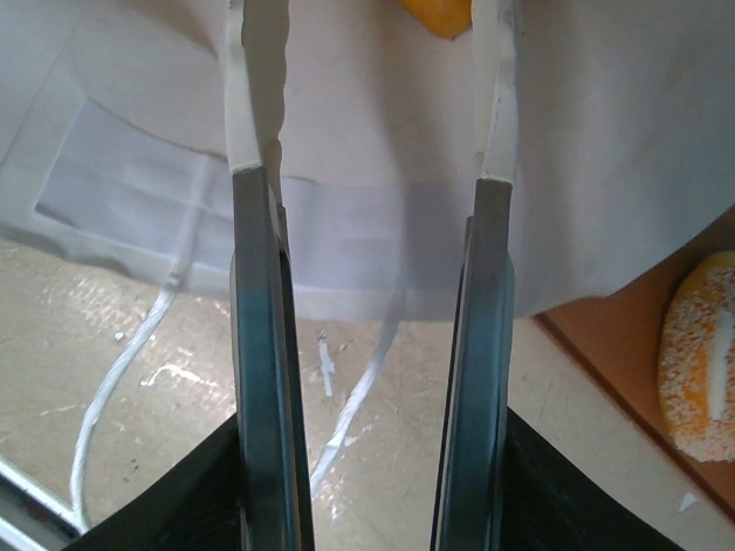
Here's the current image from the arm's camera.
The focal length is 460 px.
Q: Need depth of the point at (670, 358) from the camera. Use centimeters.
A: 23.9 cm or so.
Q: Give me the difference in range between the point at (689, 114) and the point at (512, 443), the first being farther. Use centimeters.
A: It's 15.7 cm farther away.
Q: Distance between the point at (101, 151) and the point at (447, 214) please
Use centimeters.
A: About 17.9 cm apart.
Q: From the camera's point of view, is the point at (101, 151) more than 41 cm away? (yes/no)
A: No
